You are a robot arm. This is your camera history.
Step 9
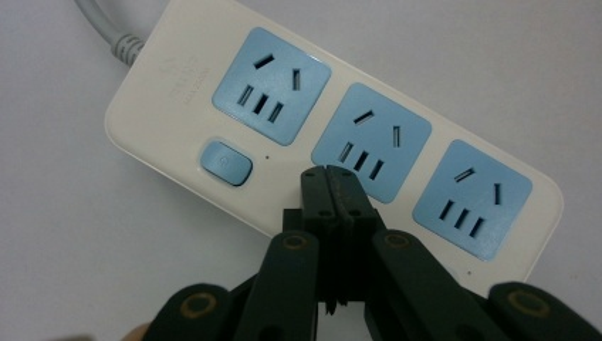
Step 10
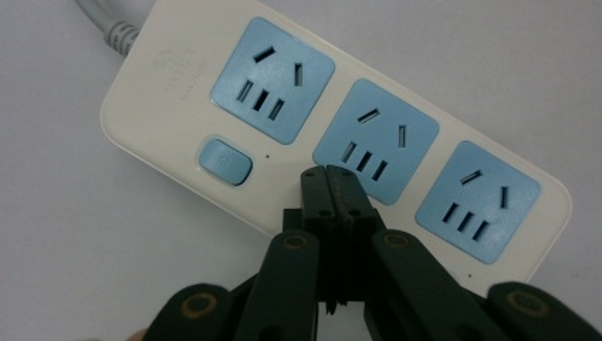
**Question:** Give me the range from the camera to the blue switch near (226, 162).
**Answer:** 11 centimetres.

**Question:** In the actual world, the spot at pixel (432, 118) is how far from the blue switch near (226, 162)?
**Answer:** 8 centimetres.

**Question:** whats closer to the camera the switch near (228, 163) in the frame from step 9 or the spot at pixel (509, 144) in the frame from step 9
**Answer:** The switch near (228, 163) in the frame from step 9.

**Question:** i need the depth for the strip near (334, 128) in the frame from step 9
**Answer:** 12 centimetres.

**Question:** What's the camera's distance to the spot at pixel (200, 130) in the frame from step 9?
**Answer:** 12 centimetres.

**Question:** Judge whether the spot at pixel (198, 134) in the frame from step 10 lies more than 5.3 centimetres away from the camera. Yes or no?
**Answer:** Yes.

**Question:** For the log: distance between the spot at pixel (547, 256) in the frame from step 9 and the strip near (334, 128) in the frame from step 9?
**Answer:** 12 centimetres.

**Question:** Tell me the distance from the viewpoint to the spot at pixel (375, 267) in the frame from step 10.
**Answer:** 7 centimetres.

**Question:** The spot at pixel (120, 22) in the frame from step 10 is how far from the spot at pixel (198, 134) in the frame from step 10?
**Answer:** 6 centimetres.

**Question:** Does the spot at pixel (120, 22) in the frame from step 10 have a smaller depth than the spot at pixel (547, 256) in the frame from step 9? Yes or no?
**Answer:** Yes.

